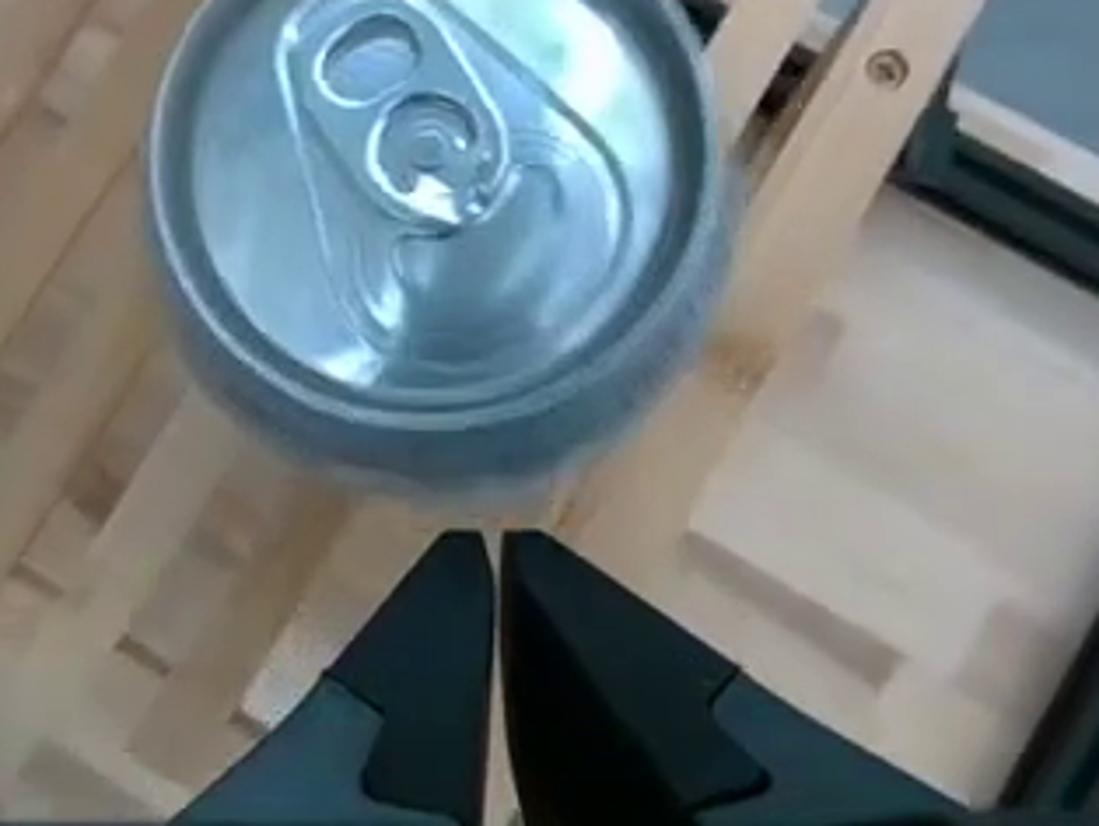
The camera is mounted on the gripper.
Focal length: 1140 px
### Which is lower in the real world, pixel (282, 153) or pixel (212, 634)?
Pixel (212, 634)

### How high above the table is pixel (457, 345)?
Approx. 0.286 m

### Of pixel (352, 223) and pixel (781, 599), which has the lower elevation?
Pixel (781, 599)

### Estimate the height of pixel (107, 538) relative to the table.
Approx. 0.166 m

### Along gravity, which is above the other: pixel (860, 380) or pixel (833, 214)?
Pixel (833, 214)

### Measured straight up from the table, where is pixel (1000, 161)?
Approx. 0.019 m

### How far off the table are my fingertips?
Approx. 0.281 m

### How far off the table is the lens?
Approx. 0.392 m

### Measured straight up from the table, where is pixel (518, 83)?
Approx. 0.285 m

